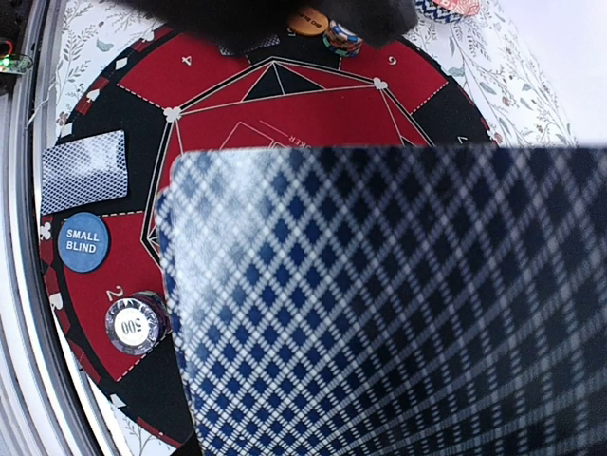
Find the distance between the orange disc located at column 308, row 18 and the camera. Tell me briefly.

Depth: 30.5 cm.

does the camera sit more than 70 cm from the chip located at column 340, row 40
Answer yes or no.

No.

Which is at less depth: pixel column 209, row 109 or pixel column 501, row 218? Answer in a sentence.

Pretty sure it's pixel column 501, row 218.

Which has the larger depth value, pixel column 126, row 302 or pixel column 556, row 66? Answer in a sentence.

Pixel column 556, row 66 is the farther one.

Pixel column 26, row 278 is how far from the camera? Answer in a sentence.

The depth is 20.2 cm.

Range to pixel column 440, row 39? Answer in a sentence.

It's roughly 35.7 cm from the lens.

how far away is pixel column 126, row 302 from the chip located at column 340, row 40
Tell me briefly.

Just about 29.6 cm.

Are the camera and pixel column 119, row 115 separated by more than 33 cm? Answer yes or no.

No.

